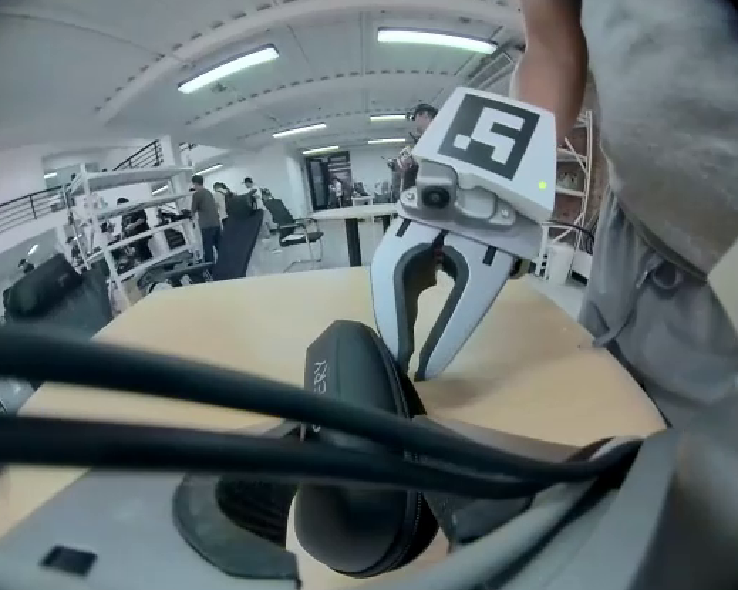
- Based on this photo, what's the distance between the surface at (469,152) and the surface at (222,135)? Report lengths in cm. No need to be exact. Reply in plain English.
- Looks like 582 cm.
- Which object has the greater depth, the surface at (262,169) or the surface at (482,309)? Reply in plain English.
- It's the surface at (262,169).
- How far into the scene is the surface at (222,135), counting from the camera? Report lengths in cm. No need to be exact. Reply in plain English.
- 356 cm or so.
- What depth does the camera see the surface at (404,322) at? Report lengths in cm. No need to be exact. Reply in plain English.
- About 14 cm.
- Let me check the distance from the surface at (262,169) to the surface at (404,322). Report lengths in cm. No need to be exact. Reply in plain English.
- Estimated: 668 cm.
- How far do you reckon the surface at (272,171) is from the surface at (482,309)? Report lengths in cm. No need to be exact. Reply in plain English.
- I get 661 cm.
